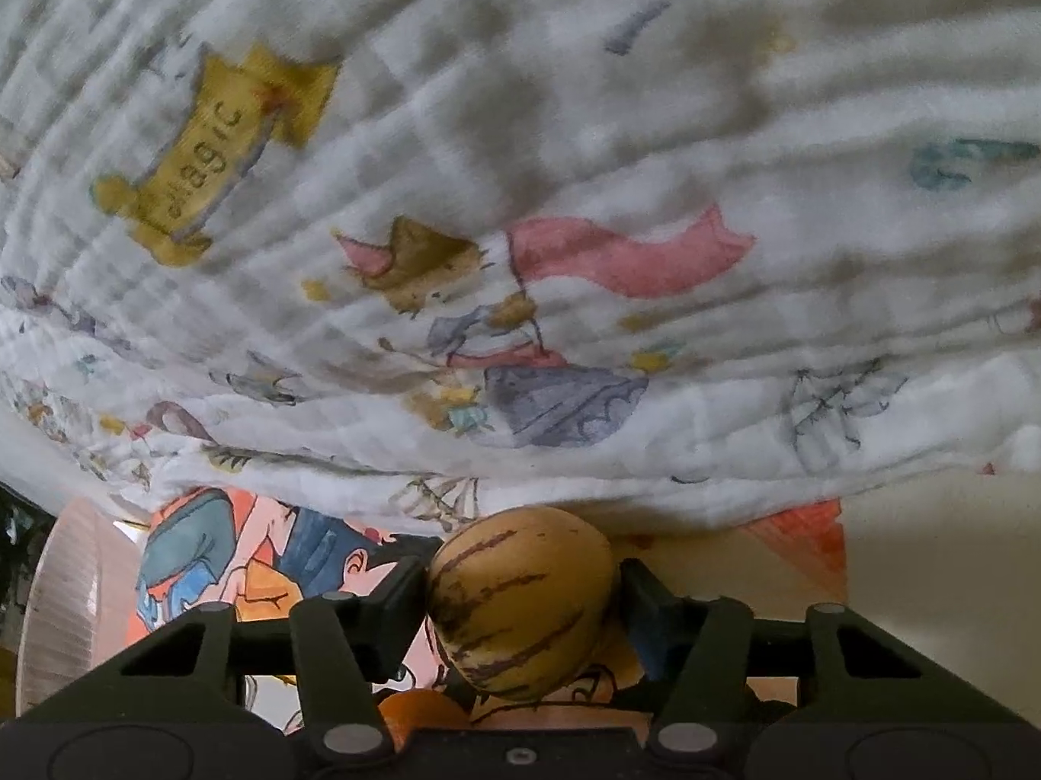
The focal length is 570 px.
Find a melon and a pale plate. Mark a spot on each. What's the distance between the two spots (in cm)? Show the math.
Melon: at (523, 599), depth ~ 11.8 cm
Pale plate: at (59, 614), depth ~ 81.6 cm
Gap across the image ~ 98.0 cm
Depth gap = 81.6 - 11.8 = 69.8 cm
Total distance = sqrt(gap across the image**2 + depth gap**2) = sqrt(98.0**2 + 69.8**2) = 120.3 cm
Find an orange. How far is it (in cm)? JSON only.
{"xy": [424, 709], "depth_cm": 15.6}
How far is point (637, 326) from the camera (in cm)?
11.1
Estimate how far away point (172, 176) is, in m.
0.09
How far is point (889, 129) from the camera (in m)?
0.06
